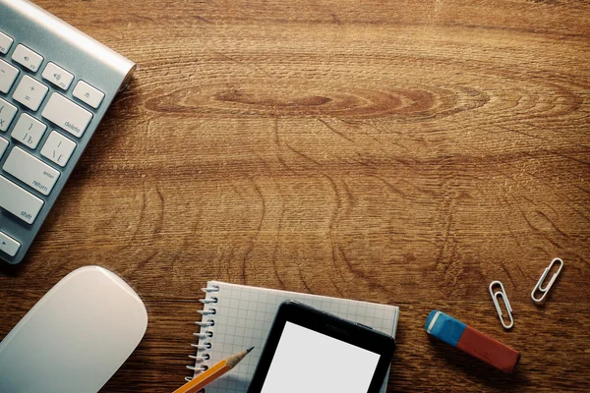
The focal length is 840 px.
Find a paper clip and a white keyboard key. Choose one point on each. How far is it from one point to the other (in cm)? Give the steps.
Paper clip: pixel (505, 302), depth ~ 49.6 cm
White keyboard key: pixel (67, 115), depth ~ 47.1 cm
Offset in the image plane ~ 27.4 cm
Depth offset = 49.6 - 47.1 = 2.5 cm
Distance = sqrt(offset in the image plane**2 + depth offset**2) = sqrt(27.4**2 + 2.5**2) = 27.5 cm
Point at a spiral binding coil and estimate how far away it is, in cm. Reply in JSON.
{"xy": [204, 331], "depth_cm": 49.7}
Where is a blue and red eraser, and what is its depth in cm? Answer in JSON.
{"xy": [471, 341], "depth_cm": 48.7}
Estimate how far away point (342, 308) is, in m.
0.49
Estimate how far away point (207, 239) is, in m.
0.50
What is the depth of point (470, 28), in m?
0.50
